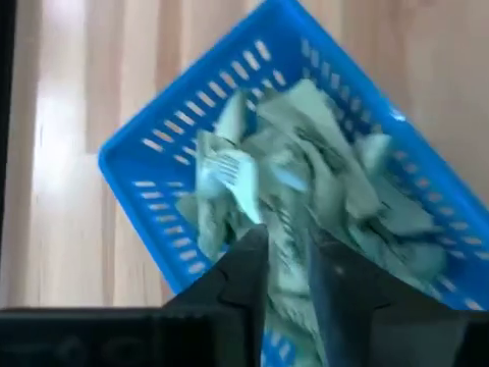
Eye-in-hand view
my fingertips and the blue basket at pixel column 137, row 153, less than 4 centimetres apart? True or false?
false
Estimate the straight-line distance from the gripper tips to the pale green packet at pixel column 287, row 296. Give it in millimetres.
33
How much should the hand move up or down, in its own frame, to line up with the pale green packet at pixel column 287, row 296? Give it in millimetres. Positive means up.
-30
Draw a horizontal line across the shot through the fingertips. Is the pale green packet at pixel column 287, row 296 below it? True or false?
true
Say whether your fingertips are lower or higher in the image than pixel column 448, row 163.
lower
